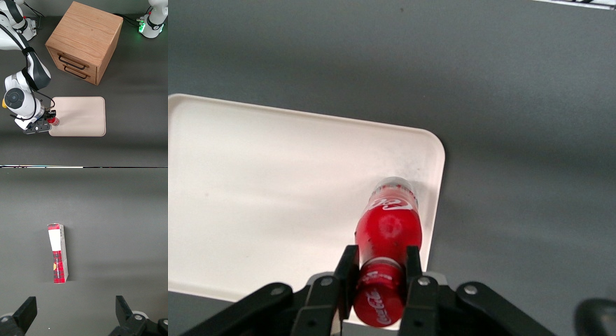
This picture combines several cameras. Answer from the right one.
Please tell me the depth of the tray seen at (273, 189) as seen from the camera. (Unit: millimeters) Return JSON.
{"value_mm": 356}
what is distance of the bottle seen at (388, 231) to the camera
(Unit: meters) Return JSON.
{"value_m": 0.169}
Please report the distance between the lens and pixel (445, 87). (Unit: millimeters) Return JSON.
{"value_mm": 338}
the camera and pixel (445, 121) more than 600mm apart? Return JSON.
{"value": false}
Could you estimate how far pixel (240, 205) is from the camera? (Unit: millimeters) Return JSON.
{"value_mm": 359}
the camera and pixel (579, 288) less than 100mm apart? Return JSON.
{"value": false}
